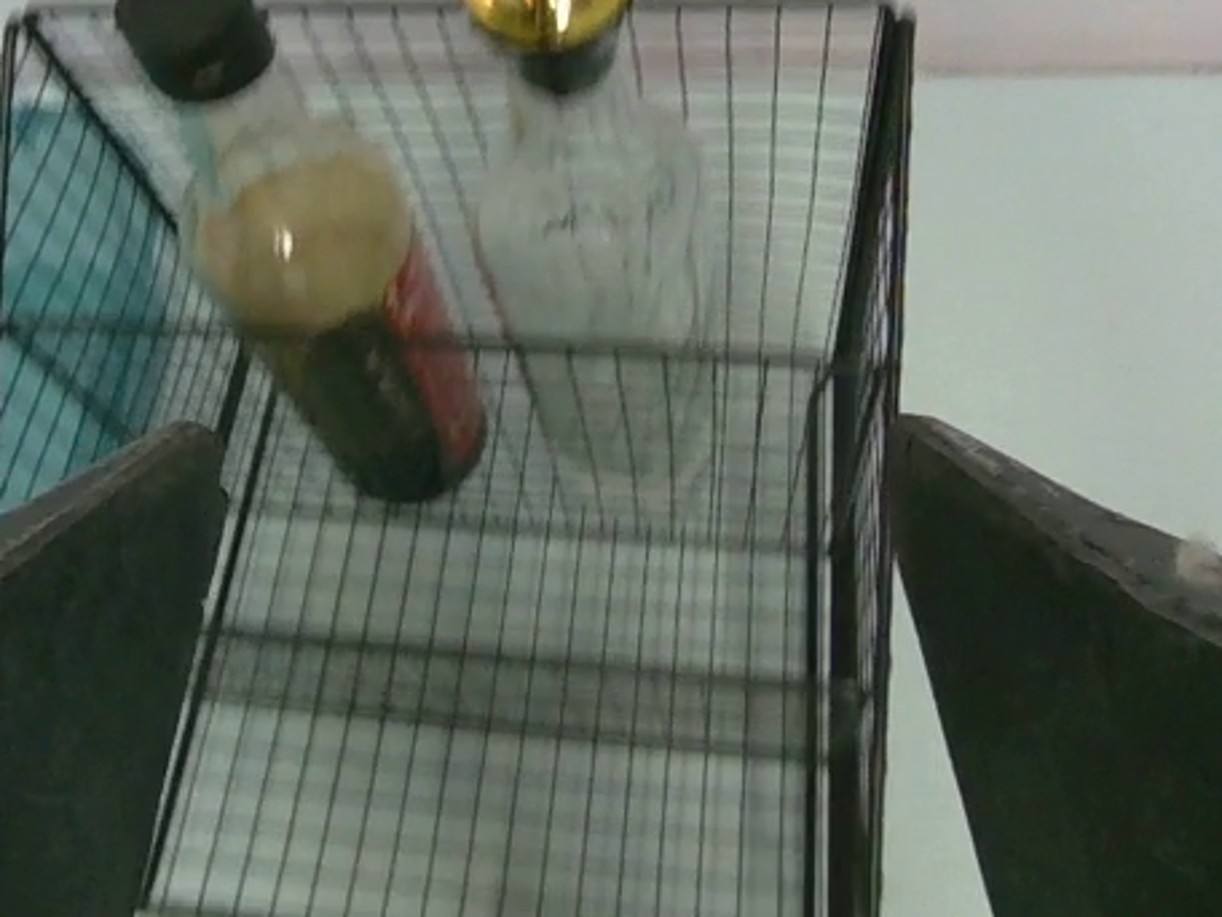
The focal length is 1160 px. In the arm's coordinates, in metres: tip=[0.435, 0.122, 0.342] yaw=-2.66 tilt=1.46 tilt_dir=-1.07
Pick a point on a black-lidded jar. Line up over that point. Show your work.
Black-lidded jar: at (306, 250)
Where the gripper would land: (686, 835)
Offset right in the image ≈ -0.085 m
Offset up in the image ≈ 0.116 m
Image right, in the arm's axes = (cos(yaw), sin(yaw)) = (cos(-2.66), sin(-2.66)) = (-0.886, -0.463)
Image up, in the arm's axes = (-sin(yaw), cos(yaw)) = (0.463, -0.886)
Move = offset right × image right + offset up × image up = -0.085 × (-0.886, -0.463) + 0.116 × (0.463, -0.886) = (0.129, -0.063) m
Goal = tip + move = (0.435, 0.122) + (0.129, -0.063) = (0.564, 0.059) m
Distance to move = √(0.129² + (-0.063)²) = 0.144 m
Lined up to begin with (within 0.02 m)? 0.144 ≥ 0.02, so no
